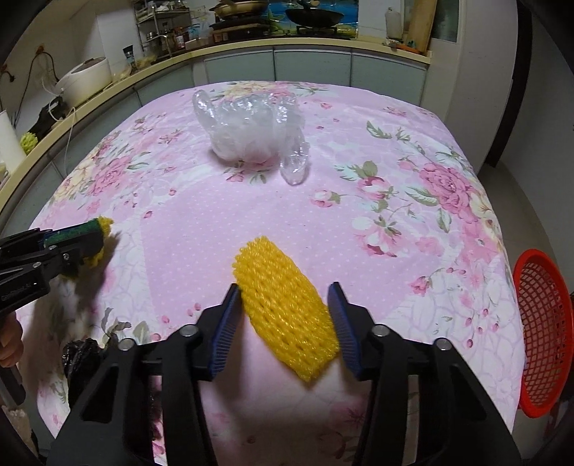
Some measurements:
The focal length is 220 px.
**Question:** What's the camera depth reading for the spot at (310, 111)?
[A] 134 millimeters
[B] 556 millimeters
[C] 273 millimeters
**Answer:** C

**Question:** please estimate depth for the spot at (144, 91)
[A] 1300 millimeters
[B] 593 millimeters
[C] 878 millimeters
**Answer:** B

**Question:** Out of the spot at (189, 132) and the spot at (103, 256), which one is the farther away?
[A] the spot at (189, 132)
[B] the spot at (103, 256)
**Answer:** A

